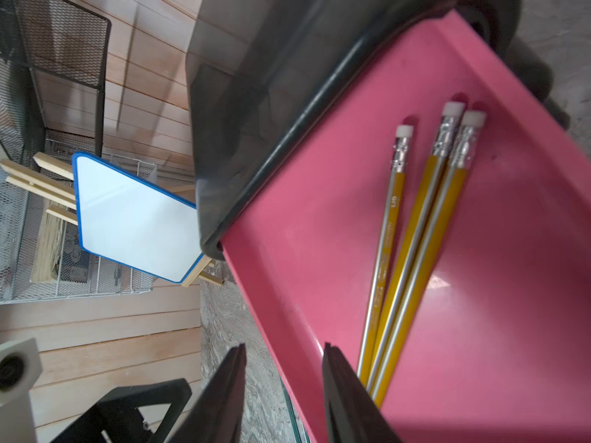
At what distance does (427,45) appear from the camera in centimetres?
10.6

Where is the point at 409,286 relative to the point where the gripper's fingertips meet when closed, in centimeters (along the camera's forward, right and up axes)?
(2.9, 5.9, 2.0)

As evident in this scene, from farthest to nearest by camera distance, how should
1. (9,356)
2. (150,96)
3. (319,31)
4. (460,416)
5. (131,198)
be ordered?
(150,96) → (131,198) → (9,356) → (460,416) → (319,31)

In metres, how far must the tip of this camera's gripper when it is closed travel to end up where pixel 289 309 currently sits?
0.09

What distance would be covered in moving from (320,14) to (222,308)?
22.71 inches

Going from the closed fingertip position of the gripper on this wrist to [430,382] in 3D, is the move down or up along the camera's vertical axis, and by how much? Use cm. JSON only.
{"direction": "down", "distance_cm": 2.9}

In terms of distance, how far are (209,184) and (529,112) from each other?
6.15 inches

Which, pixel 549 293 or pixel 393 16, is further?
pixel 549 293

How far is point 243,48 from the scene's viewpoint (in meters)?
0.14

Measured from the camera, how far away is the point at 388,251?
0.417 feet

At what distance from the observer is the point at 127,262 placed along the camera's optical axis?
20.00 inches

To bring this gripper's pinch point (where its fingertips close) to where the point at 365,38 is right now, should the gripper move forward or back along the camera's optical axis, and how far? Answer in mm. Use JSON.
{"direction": "back", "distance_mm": 18}

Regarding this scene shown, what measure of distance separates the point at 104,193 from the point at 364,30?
1.336ft

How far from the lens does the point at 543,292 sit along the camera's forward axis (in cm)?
9.9

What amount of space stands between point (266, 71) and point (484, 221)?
4.61 inches

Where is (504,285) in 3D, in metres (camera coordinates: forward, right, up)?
(0.107, 0.086, -0.025)

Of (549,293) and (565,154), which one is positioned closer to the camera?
(565,154)

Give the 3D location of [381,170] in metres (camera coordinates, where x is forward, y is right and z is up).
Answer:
(0.129, 0.044, 0.025)

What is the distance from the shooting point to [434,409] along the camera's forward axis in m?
0.13

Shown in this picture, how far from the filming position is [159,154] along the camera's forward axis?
691mm

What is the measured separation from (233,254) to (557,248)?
17.2 centimetres

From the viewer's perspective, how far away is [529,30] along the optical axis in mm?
188

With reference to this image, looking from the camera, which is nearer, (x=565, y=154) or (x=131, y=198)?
(x=565, y=154)

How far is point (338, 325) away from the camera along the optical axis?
166mm

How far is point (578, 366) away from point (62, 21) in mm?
615

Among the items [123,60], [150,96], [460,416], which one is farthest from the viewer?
[150,96]

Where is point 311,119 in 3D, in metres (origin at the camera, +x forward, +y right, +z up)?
(0.097, 0.006, 0.037)
